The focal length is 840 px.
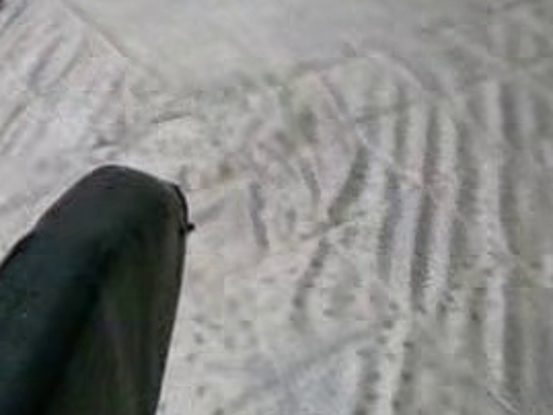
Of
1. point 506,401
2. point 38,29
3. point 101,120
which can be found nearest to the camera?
point 506,401

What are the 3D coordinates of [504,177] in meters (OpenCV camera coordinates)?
(0.185, -0.024, 0.664)

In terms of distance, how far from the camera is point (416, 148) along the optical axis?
69.2 centimetres

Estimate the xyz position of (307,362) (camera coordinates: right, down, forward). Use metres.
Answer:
(0.020, 0.096, 0.528)

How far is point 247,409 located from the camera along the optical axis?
0.503m

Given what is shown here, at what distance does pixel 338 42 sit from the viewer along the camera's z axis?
2.705 ft

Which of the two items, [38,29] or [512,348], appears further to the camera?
[38,29]

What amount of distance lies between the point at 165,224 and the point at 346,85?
0.685 meters

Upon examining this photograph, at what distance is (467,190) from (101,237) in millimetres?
597

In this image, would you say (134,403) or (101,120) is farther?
(101,120)

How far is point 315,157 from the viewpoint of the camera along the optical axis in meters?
0.686

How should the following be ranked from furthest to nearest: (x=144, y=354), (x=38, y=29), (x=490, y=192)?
1. (x=38, y=29)
2. (x=490, y=192)
3. (x=144, y=354)

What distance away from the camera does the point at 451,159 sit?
0.683 meters

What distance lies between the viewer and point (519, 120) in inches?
28.50

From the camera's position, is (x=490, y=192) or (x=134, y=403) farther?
(x=490, y=192)

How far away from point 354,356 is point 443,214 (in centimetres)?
15.3

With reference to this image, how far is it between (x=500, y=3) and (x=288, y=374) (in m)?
0.552

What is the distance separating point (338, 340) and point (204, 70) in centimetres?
34.1

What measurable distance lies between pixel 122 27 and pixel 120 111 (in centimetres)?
14.7

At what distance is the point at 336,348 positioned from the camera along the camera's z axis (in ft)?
1.758

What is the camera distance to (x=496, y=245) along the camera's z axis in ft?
1.981

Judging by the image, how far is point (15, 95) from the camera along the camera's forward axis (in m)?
0.756

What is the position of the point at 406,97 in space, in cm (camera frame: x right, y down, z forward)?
(11.8, -10.0, 75.2)
